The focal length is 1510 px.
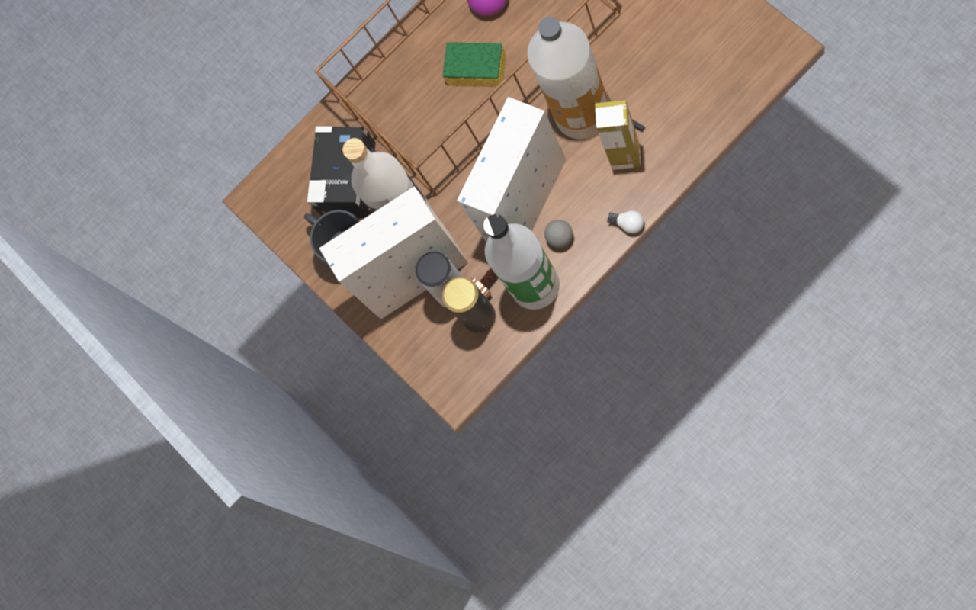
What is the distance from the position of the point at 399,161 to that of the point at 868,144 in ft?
3.841

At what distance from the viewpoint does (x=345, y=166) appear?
2321 millimetres

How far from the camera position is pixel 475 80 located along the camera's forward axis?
92.96 inches

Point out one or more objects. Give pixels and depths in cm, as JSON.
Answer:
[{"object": "bottle", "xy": [567, 76], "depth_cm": 210.2}]

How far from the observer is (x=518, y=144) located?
212.8 centimetres

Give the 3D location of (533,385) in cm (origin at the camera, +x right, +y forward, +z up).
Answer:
(9.3, 310.9, -16.6)

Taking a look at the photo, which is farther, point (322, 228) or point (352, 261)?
point (322, 228)

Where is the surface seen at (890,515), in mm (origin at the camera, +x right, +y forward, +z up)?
(773, 2898, -403)

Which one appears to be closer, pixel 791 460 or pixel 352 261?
pixel 352 261

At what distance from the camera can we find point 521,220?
223.5 cm

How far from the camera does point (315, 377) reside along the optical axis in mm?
3212

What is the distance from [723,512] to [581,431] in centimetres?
32.7

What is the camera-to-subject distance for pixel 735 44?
231.3 cm

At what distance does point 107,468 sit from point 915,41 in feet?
6.348

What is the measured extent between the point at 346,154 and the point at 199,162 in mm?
1414

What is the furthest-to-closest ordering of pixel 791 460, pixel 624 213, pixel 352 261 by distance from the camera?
pixel 791 460, pixel 624 213, pixel 352 261

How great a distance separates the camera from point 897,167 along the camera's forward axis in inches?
120.80

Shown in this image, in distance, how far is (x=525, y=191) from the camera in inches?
86.58
